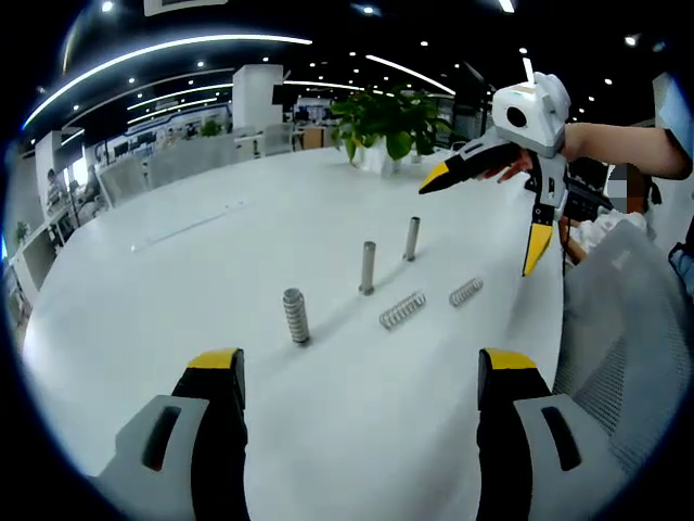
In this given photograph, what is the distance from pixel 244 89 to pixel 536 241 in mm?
5629

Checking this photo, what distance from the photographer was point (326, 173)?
0.694 meters

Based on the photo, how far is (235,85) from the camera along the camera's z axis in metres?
3.630

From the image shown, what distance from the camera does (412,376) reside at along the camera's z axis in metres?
0.164

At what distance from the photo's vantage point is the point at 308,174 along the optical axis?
68.6 centimetres

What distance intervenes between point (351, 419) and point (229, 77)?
645.2 cm

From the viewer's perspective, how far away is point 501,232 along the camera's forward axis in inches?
15.56

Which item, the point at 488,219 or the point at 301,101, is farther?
the point at 301,101

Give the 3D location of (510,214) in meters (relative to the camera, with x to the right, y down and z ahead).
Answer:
(0.401, -0.103, 0.495)

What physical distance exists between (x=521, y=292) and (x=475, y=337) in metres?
0.119

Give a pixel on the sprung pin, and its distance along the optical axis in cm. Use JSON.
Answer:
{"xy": [295, 315], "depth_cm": 16.4}

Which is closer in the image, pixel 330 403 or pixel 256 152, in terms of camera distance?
pixel 330 403

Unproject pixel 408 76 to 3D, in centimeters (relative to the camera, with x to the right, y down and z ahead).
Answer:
(131.3, -446.2, 440.2)

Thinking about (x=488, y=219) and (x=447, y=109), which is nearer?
(x=488, y=219)

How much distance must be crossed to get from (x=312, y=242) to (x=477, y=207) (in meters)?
0.415

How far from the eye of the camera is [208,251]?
0.306m

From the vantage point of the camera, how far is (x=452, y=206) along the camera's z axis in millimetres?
493

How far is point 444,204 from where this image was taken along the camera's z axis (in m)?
0.501
